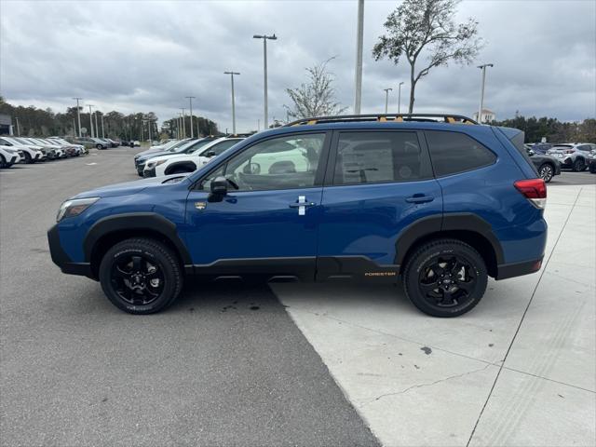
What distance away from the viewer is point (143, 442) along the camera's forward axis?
2.35 m

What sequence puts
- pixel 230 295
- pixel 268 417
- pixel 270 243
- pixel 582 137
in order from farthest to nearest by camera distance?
1. pixel 582 137
2. pixel 230 295
3. pixel 270 243
4. pixel 268 417

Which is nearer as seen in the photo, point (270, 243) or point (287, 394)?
point (287, 394)

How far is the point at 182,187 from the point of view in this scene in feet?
12.6

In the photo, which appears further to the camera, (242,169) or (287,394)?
(242,169)

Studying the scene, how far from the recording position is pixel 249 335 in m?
3.60

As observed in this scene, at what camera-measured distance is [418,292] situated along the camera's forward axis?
389 centimetres

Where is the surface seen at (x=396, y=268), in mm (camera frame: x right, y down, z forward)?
(891, 410, 3852)

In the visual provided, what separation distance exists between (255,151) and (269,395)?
2.13 metres

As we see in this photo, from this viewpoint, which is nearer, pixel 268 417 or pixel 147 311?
pixel 268 417

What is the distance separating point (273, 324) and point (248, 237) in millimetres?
809

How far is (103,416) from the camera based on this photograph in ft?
8.41

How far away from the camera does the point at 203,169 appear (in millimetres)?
3875

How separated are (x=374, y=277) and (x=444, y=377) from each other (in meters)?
1.12

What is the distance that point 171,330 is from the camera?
3699mm

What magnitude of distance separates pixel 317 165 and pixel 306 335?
4.91ft

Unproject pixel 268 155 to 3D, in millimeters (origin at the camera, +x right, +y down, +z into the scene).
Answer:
(-268, -626, 3885)

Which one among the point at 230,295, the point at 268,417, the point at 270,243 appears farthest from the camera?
the point at 230,295

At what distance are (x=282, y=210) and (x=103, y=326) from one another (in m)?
1.89

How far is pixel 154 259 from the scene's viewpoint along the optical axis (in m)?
3.85

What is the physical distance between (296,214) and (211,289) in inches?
61.5

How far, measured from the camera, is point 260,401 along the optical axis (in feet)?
8.91

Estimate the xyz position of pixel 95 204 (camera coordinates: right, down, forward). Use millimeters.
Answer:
(-1835, -173, 3848)
